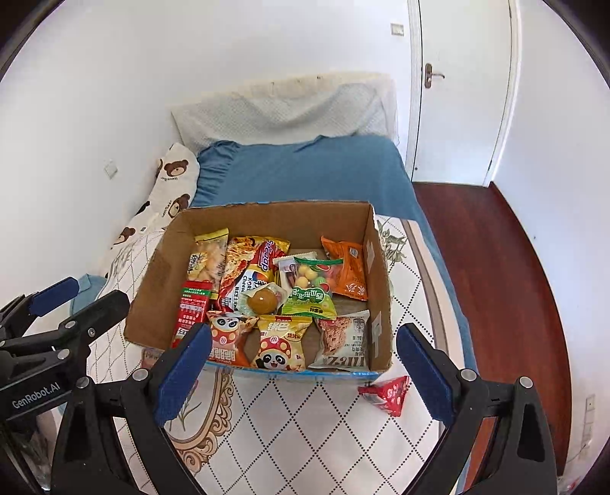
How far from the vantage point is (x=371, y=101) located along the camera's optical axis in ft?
3.77

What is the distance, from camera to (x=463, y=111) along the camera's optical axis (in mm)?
1136

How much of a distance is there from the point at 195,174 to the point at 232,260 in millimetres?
1145

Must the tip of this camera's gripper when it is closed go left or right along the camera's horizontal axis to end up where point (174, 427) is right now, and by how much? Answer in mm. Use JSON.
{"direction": "left", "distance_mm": 164}

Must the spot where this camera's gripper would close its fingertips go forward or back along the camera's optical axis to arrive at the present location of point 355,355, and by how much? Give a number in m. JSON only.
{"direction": "forward", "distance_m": 0.153}

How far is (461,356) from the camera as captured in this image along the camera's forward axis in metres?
0.23

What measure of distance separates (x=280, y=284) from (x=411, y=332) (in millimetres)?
295

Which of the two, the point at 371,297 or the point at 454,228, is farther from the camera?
the point at 454,228

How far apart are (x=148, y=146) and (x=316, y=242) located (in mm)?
1375

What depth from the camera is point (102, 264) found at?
813mm

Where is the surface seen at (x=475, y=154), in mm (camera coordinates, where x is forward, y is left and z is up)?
(1367, -1425, 838)

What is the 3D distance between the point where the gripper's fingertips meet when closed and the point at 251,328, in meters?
0.14

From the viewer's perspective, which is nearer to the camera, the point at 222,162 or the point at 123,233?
the point at 123,233

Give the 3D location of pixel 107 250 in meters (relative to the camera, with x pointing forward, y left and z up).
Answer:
(0.879, 0.967, 0.034)

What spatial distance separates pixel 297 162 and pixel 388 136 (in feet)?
2.14

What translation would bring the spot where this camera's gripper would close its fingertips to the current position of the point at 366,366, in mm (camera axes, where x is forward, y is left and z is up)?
(150, -86, -109)

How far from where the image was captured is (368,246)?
361mm

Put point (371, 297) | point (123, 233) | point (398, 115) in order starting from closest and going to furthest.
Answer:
1. point (371, 297)
2. point (123, 233)
3. point (398, 115)

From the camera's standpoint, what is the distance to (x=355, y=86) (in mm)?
1099

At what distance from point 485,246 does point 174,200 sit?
197.9cm

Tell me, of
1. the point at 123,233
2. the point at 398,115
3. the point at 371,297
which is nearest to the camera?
the point at 371,297

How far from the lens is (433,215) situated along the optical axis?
144.6cm

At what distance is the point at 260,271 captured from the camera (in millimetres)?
372

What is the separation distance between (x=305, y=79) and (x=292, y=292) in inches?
53.84

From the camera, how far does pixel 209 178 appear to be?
127.0 centimetres

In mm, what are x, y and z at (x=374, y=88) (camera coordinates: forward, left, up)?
(1087, -444, 1016)

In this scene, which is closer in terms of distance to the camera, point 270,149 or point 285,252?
point 285,252
